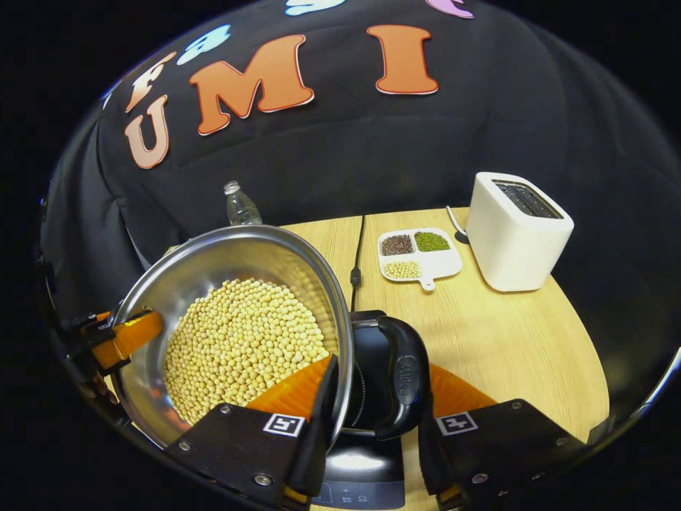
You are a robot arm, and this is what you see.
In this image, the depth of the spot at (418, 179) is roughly 56.1 centimetres.
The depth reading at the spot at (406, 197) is 59.9 centimetres.
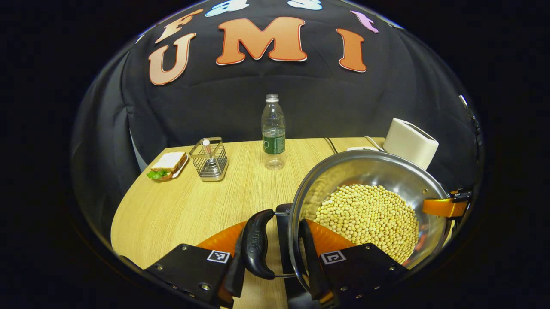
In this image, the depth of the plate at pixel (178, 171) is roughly 40.9 centimetres.
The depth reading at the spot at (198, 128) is 56.0 centimetres.
